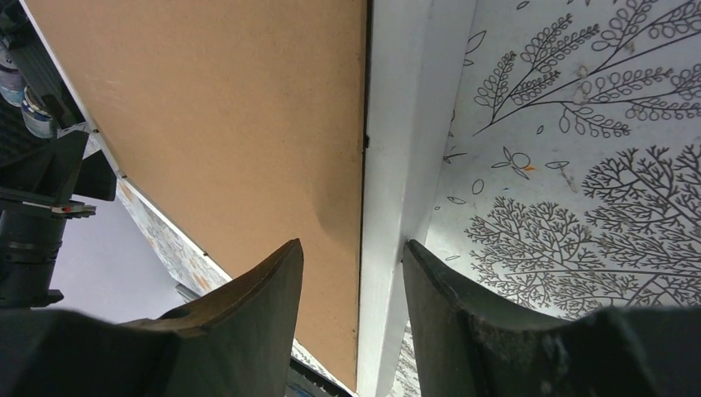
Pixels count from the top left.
Left or right: which way must the jaws travel to line up with the brown backing board at <217, 82>?

left

Along the gripper's pointing direction, how far is the fingertip plane from the brown backing board at <217, 82>?

69 mm

